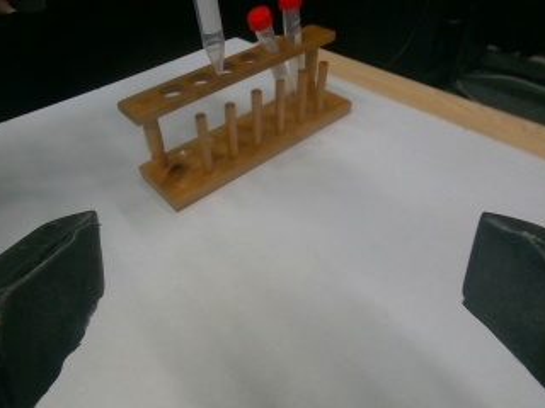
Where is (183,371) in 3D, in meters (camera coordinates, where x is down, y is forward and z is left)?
(0.104, 0.225, 0.056)

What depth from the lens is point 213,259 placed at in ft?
0.946

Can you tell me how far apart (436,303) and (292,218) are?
0.411 feet

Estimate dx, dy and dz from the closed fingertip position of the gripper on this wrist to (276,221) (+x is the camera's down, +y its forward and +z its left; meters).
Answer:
(0.009, 0.204, -0.003)

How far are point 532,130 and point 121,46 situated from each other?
0.616m

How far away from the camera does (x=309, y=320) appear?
0.825 feet

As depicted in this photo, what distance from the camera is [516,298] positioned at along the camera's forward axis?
2.95 inches

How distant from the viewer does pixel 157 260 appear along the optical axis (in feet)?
0.942

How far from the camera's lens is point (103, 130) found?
1.399 feet

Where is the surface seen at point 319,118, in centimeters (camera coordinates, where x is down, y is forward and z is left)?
(-9.3, 40.4, -5.0)

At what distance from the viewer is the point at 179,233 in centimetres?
30.8

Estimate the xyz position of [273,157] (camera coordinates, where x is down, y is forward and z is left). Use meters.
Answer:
(-0.048, 0.381, 0.000)

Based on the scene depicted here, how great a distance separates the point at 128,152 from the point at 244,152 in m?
0.133

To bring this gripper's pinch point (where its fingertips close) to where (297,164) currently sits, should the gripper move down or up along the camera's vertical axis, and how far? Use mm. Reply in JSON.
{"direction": "up", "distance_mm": 46}

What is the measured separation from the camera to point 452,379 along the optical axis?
224 mm

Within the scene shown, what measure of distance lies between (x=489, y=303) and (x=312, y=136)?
1.112 feet

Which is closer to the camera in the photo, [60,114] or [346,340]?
[346,340]

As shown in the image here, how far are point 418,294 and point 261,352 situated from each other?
0.116 meters

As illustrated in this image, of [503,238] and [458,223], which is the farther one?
[458,223]

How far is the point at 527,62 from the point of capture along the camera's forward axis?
1898 mm

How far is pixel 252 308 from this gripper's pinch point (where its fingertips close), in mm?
160

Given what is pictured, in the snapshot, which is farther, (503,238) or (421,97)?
(421,97)

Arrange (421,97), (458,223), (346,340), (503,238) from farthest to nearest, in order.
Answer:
(421,97) > (458,223) > (346,340) > (503,238)

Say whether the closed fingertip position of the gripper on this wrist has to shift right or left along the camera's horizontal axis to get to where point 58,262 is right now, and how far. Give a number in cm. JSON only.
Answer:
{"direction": "left", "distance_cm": 4.1}

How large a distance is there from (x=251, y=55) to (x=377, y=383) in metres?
0.299

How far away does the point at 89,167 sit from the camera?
37.4 cm

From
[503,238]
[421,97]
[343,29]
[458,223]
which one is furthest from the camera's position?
[343,29]
